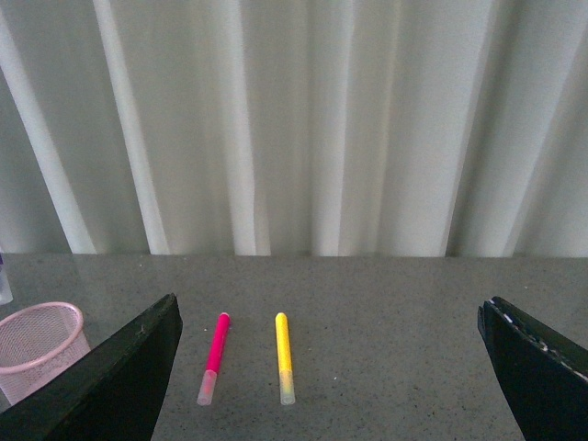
Counting only the direction the gripper points, the pink pen at <213, 367> is ahead of the jaw tips by twenty-one centimetres.
Relative to where the gripper currently aims, the yellow marker at <285, 360> lies two centimetres left and twenty-eight centimetres down.
Going by the hand-eye camera, the hand must shift toward the pink pen at <213, 367> down.
To line the gripper up with the pink pen at <213, 367>, it needs to move ten centimetres left.
Projected onto the approach axis, the distance from the fingertips to the yellow marker at <285, 360> comes to twenty-two centimetres.
